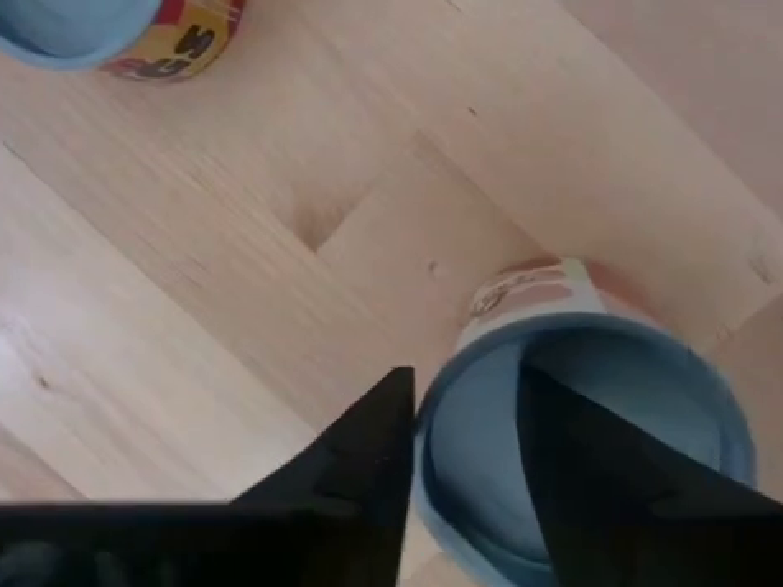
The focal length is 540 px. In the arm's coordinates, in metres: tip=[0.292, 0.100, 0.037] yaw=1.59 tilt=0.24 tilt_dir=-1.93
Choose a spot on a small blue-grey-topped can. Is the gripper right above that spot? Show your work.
Small blue-grey-topped can: at (558, 305)
Where the gripper would land: (475, 386)
Offset right in the image ≈ 0.015 m
Offset up in the image ≈ 0.018 m
Image right, in the arm's axes = (cos(yaw), sin(yaw)) = (cos(1.59), sin(1.59)) = (-0.019, 1.000)
Image up, in the arm's axes = (-sin(yaw), cos(yaw)) = (-1.000, -0.019)
Move = offset right · image right + offset up · image up = 0.015 · (-0.019, 1.000) + 0.018 · (-1.000, -0.019) = (-0.018, 0.015) m
Goal = tip + move = (0.292, 0.100) + (-0.018, 0.015) = (0.274, 0.115) m
Length of the move = √((-0.018)² + 0.015²) = 0.023 m
Lined up (within 0.02 m)? 0.023 ≥ 0.02, so no
